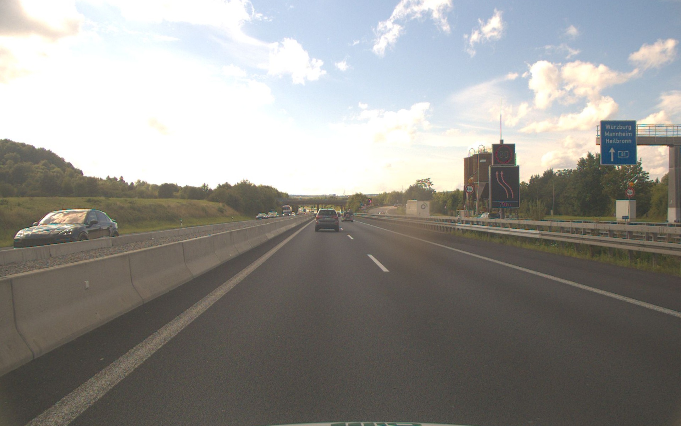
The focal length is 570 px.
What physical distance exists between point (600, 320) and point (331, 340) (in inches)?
159

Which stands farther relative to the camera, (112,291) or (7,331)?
(112,291)

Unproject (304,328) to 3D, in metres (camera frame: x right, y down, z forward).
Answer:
(-0.55, 1.50, 7.54)

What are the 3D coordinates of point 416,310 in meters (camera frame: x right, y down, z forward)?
(1.11, 1.50, 8.97)

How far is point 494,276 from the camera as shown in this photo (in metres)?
13.9

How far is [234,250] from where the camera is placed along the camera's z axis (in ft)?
62.5

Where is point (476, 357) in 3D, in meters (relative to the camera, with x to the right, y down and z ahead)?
(1.38, 1.50, 6.09)

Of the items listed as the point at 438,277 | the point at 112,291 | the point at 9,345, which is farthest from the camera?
the point at 438,277

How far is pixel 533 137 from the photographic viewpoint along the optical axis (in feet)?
113

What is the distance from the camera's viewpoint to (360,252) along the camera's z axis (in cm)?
2168

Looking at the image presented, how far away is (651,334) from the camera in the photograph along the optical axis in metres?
7.35

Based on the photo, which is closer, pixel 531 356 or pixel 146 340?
pixel 531 356

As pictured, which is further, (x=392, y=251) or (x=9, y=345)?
(x=392, y=251)

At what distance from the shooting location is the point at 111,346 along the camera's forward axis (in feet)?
21.1

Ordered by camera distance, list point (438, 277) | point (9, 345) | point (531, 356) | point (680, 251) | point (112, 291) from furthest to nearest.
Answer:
1. point (680, 251)
2. point (438, 277)
3. point (112, 291)
4. point (531, 356)
5. point (9, 345)

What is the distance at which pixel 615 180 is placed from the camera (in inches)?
2996

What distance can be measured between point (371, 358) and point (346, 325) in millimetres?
1795

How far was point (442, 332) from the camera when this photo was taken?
7380 mm

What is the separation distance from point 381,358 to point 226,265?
426 inches

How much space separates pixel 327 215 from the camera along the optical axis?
42746 millimetres

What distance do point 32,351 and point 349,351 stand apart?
3243 millimetres

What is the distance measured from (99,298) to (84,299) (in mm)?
412

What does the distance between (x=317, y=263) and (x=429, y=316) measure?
28.5 feet
